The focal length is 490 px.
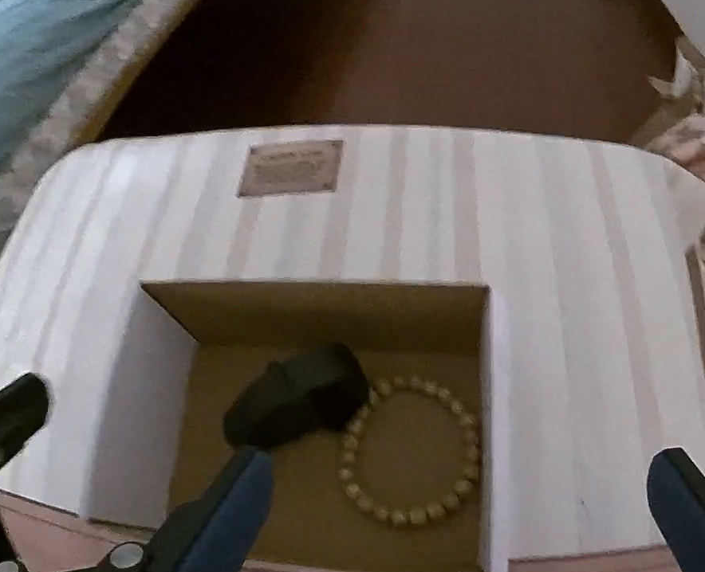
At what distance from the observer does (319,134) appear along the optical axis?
0.366 meters

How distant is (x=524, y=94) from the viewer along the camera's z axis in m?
1.011

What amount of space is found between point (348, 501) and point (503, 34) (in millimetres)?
1267

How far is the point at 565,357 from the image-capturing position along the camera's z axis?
246mm

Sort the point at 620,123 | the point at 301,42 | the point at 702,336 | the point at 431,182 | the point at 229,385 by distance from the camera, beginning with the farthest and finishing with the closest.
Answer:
1. the point at 301,42
2. the point at 620,123
3. the point at 702,336
4. the point at 431,182
5. the point at 229,385

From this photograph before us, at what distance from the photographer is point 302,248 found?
1.030ft

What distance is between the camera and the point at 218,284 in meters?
0.224

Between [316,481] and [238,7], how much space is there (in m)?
1.670

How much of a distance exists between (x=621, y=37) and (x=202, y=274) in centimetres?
132.3

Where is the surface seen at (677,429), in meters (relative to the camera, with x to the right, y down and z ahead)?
(0.170, 0.077, 0.212)

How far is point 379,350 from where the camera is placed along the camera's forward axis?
0.261 m

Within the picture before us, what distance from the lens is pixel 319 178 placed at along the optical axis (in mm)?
342

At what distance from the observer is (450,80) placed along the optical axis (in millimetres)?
1066

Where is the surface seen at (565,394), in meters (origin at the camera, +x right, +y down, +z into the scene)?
(0.110, 0.057, 0.236)

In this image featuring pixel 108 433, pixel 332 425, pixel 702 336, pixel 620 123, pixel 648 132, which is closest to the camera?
pixel 108 433

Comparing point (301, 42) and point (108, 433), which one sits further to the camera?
point (301, 42)

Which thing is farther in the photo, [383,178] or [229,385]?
[383,178]

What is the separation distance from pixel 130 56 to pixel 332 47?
2.394ft

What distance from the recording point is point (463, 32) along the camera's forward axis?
117.4 cm

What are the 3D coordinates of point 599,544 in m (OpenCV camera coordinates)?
(0.115, 0.127, 0.193)

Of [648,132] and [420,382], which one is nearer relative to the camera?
[420,382]

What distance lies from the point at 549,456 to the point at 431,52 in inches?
44.97

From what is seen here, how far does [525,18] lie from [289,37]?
66.8 centimetres
